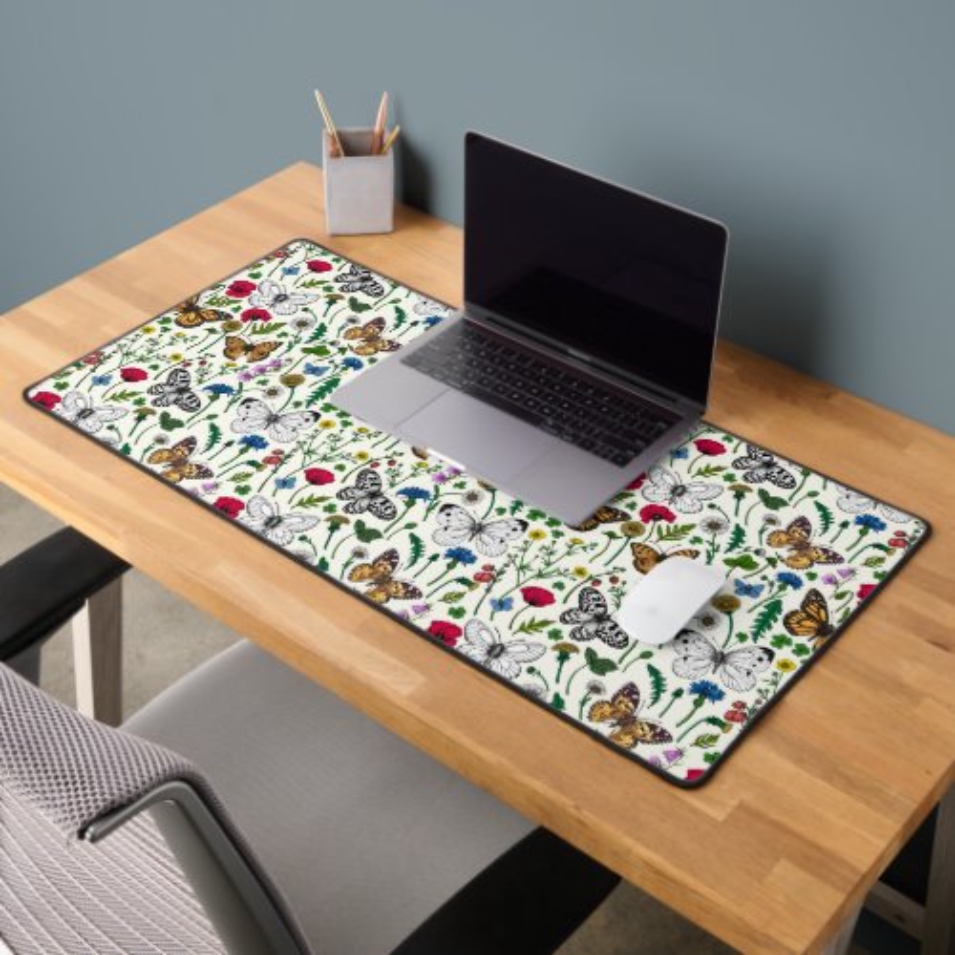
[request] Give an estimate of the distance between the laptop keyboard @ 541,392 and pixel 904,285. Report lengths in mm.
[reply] About 352 mm
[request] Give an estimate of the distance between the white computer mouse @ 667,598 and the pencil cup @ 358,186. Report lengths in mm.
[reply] About 639 mm
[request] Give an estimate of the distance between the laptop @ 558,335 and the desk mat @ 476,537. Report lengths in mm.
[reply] About 271 mm
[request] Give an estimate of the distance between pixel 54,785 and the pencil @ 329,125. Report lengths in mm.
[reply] About 1027 mm
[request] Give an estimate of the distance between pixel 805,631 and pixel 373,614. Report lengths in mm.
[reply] About 369 mm
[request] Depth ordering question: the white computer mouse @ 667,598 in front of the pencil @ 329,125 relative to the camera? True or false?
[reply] True
